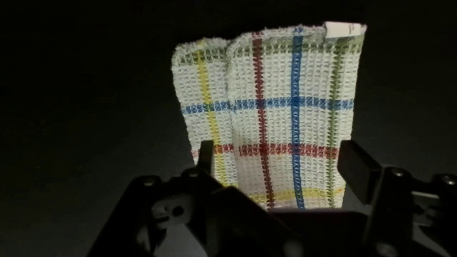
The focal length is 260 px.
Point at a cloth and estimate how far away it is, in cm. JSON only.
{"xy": [265, 83], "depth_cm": 21.5}
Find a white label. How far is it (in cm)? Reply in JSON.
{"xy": [340, 29], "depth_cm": 19.0}
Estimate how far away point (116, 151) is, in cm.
25.4
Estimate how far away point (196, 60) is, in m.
0.210
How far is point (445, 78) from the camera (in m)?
0.209
